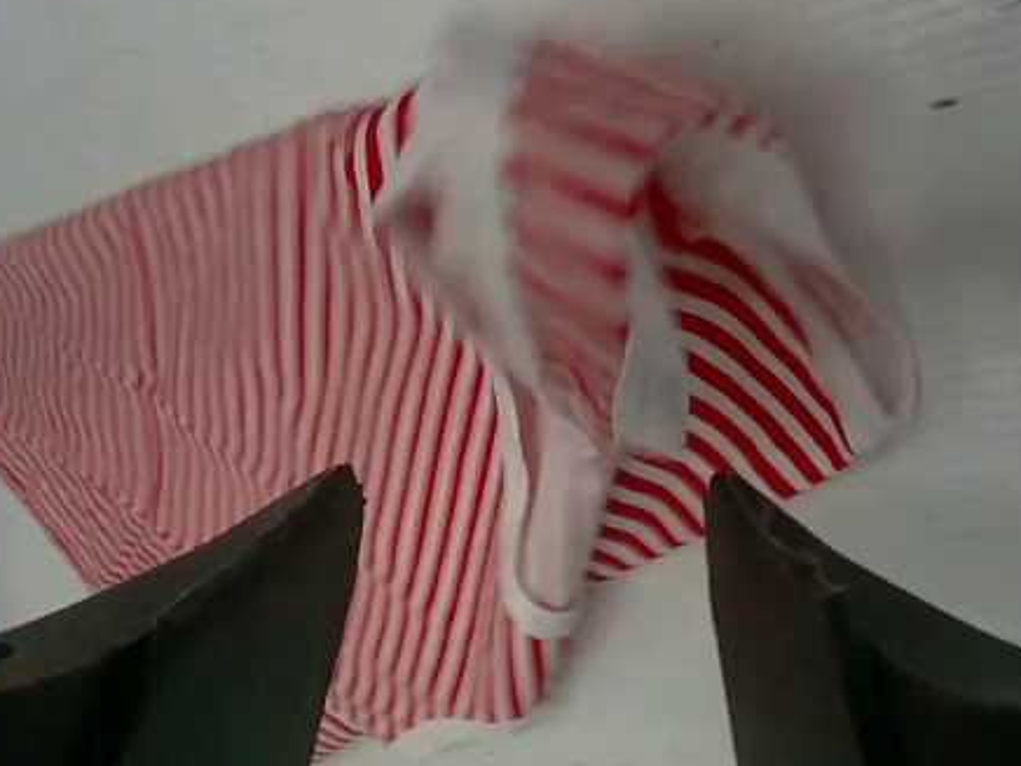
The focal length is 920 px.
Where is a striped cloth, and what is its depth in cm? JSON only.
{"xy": [237, 329], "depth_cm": 33.3}
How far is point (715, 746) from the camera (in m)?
0.284
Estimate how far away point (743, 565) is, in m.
0.107
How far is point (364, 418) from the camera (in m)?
0.314
